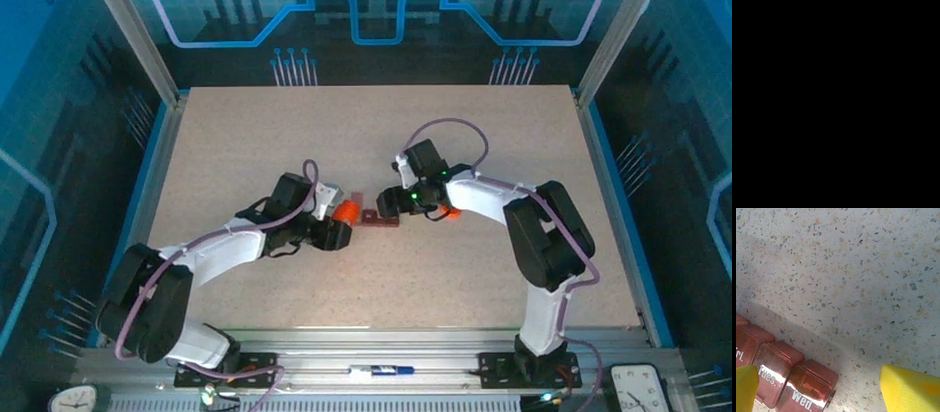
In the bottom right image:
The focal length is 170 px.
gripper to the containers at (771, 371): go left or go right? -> From what I can see, left.
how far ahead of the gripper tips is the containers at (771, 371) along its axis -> Roughly 1.4 cm ahead of the tips.
